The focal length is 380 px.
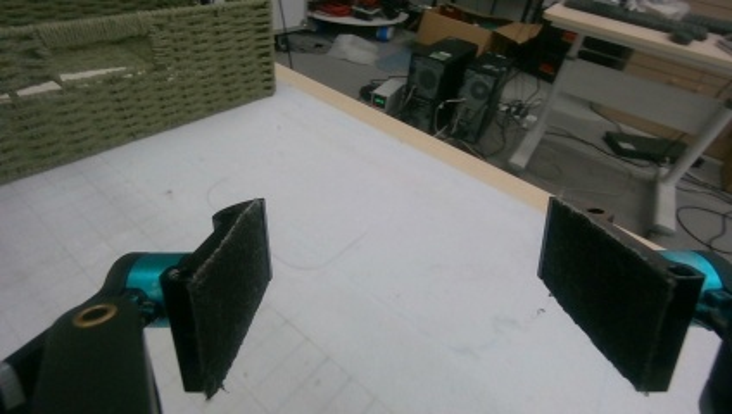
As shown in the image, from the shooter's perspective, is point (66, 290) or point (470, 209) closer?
point (66, 290)

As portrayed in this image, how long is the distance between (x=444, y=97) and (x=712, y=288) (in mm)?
1746

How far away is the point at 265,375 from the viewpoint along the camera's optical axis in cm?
23.1

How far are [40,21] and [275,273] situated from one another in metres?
0.494

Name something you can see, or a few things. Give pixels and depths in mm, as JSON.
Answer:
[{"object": "basket", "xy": [130, 78], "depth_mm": 365}]

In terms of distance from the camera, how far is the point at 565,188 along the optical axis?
1.617 meters

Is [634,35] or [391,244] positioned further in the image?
[634,35]

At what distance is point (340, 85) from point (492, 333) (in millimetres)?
2103

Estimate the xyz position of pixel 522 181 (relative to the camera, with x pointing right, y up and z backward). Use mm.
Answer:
(191, 30, -458)

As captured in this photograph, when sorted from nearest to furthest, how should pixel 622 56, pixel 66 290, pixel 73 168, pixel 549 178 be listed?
pixel 66 290
pixel 73 168
pixel 549 178
pixel 622 56

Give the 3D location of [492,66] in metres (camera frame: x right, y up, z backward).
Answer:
(0.571, 0.628, -1.677)

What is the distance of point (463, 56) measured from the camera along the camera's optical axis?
1683 millimetres

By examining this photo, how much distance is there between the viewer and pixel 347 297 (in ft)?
0.922

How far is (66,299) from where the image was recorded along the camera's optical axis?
25.2cm

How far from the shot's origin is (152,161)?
0.375 metres

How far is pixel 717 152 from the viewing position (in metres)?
1.929

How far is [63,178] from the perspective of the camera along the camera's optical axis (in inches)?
13.39

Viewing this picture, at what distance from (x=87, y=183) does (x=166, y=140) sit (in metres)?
0.091
